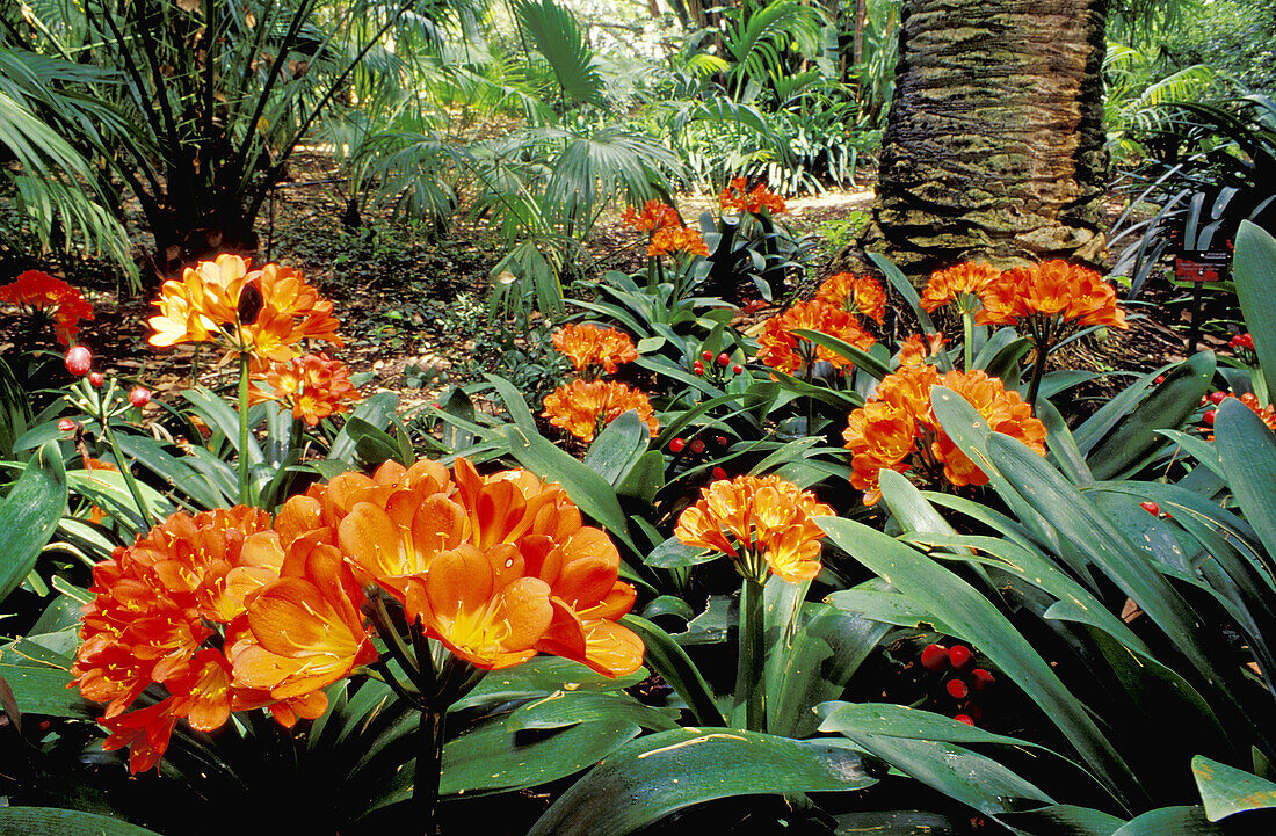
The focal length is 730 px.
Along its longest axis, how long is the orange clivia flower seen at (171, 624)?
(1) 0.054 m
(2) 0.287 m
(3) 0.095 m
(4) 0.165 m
4
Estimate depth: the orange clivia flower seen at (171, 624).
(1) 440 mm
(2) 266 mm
1
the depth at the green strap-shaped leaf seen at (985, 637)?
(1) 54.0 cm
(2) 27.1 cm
1
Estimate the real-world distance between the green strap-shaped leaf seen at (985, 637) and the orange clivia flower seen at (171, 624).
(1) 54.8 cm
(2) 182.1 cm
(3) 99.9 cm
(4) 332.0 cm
1
